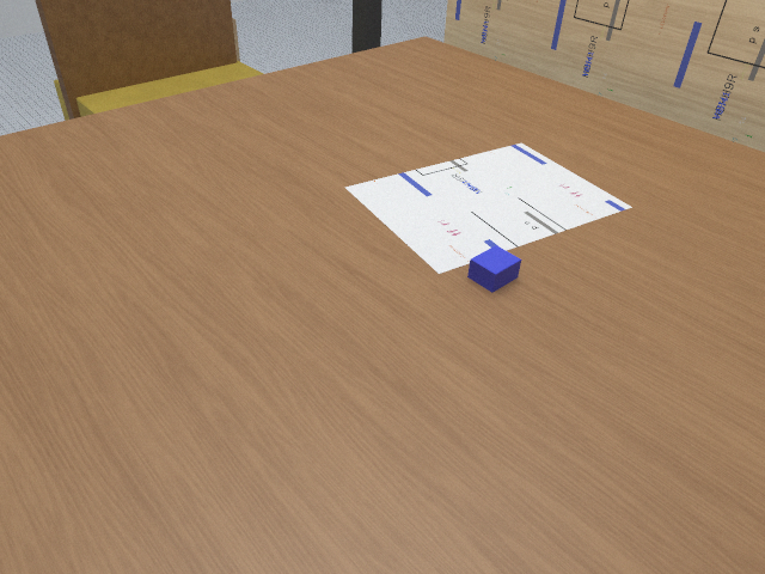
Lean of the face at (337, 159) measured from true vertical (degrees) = 90
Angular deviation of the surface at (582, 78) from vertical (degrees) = 0
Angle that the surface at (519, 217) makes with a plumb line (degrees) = 90
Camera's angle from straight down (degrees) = 52
